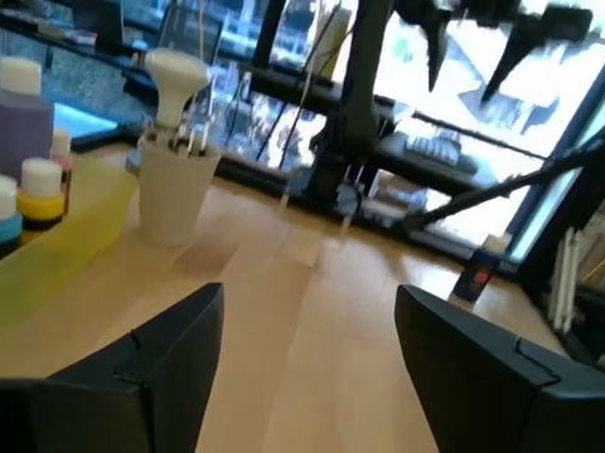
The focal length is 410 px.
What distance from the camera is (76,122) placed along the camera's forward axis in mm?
3095

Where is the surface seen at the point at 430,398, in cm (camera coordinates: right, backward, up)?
(2.7, -8.9, -3.7)

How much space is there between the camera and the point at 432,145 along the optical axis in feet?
4.038

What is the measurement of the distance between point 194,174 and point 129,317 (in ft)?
0.504

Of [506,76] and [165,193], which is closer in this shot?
[165,193]

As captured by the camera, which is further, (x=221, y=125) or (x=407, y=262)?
(x=221, y=125)

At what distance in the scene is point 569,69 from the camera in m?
2.945

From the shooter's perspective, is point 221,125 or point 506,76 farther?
point 221,125

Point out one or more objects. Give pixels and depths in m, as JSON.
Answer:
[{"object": "tray", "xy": [53, 246], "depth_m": 0.288}]

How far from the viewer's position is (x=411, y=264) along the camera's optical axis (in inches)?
24.36

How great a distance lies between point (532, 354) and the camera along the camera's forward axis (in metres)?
0.071

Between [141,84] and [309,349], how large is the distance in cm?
229.0

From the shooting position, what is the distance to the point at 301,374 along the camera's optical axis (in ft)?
1.100

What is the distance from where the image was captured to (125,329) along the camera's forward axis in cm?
31.3

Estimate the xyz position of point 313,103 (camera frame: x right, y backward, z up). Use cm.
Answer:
(2.6, -108.2, 32.3)

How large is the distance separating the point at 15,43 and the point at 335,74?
3115 mm

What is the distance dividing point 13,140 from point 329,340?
31.5 centimetres

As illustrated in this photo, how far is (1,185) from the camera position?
0.248 metres
